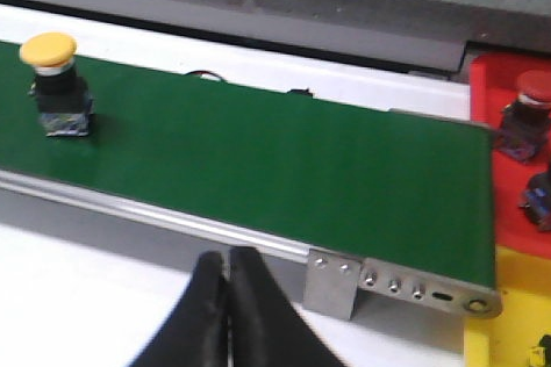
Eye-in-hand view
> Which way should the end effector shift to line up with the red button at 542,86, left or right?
It's right for the red button at 542,86.
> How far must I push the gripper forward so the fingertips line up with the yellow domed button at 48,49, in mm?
298 millimeters more.
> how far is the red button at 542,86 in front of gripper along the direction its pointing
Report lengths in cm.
35.0 centimeters forward.
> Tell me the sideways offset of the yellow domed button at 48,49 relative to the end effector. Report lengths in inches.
Should be 5.0 inches left.
